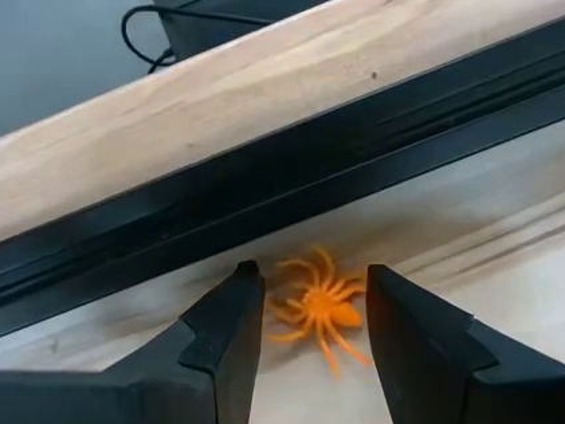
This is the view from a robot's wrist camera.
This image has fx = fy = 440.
**Question:** What is the distance between the camera and the orange spider at pixel (316, 307)?
a) 33 mm
b) 196 mm
c) 60 mm
d) 108 mm
**Answer:** d)

**Question:** How far is the surface at (533, 273) from me, looking through this camera?
a) 107 mm
b) 191 mm
**Answer:** a)

**Question:** please estimate depth for the surface at (85, 32)
a) 577 mm
b) 863 mm
c) 1291 mm
**Answer:** b)

**Question:** The surface at (173, 275) — depth?
a) 109 mm
b) 228 mm
c) 52 mm
**Answer:** a)

**Question:** Estimate how far from the lens the surface at (203, 117) is.
a) 39 mm
b) 167 mm
c) 64 mm
d) 103 mm
**Answer:** d)

